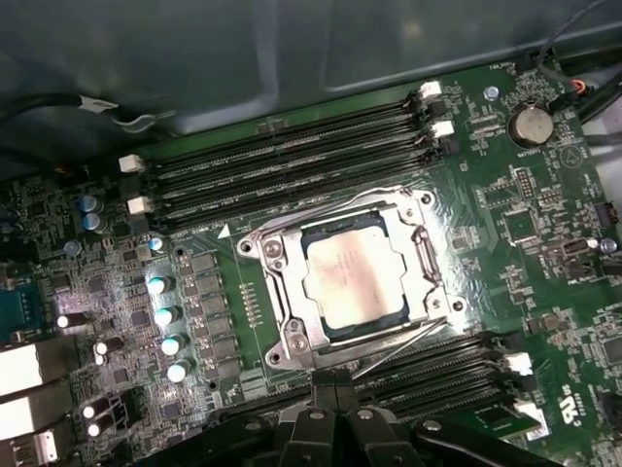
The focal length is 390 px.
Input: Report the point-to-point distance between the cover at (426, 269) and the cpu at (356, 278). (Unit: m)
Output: 0.035m
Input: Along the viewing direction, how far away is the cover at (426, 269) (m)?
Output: 0.189m
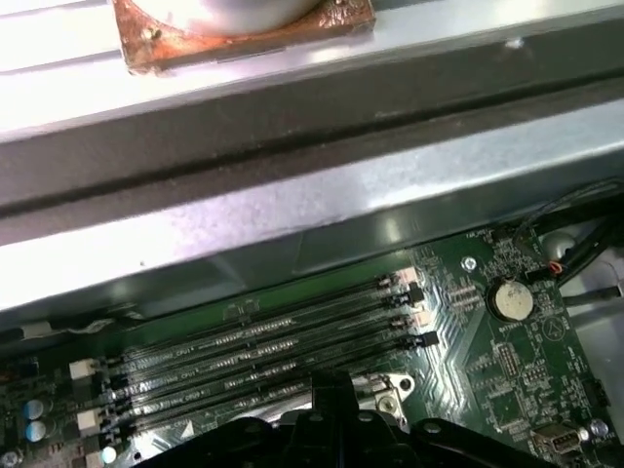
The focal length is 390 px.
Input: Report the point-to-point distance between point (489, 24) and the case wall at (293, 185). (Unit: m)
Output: 0.284m
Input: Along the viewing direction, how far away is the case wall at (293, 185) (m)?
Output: 0.046m
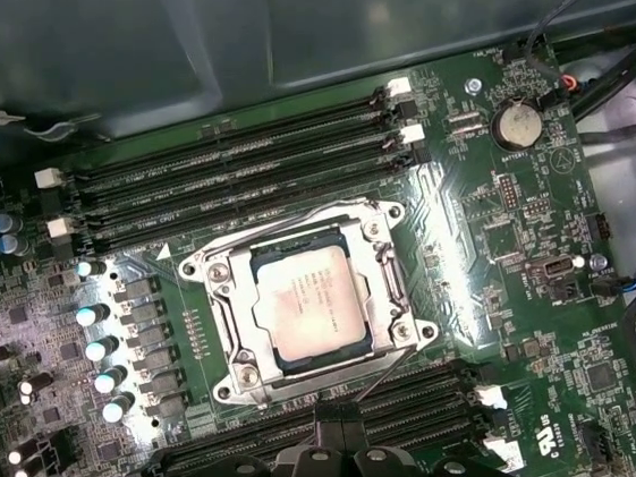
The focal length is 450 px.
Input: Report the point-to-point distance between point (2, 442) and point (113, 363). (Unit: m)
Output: 0.056m
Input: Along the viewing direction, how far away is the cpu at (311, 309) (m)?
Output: 0.190m
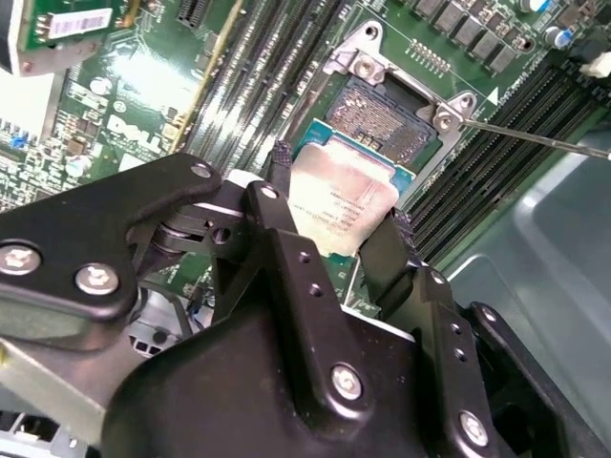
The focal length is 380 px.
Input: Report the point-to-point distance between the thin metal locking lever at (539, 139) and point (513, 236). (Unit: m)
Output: 0.078m
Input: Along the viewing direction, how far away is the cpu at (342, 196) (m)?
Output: 0.144m
